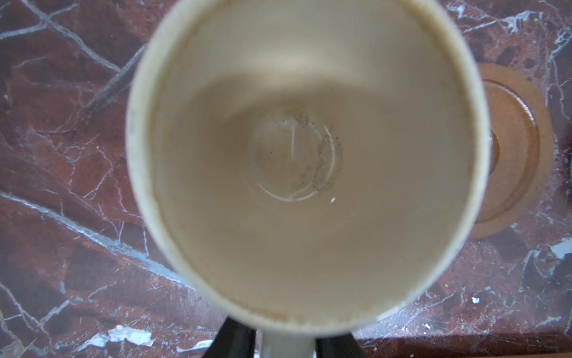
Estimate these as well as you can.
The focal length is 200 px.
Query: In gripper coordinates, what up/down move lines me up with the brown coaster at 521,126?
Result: Up by 5.6cm
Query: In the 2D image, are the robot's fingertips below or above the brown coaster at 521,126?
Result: Below
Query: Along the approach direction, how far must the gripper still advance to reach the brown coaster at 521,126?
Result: 7.4cm
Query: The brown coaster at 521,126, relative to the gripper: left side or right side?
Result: Right
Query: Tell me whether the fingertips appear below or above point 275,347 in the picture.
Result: Above
